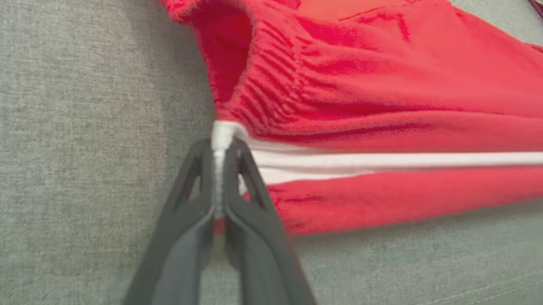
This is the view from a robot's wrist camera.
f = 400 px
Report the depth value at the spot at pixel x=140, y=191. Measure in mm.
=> 130 mm.
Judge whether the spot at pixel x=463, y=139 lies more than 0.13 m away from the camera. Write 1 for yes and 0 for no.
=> 1
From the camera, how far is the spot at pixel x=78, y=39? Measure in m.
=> 0.135 m.
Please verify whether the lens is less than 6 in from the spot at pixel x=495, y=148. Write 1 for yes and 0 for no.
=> 0
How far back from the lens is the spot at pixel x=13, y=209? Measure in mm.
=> 106 mm.
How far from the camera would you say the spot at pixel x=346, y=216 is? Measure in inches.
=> 6.2 in.
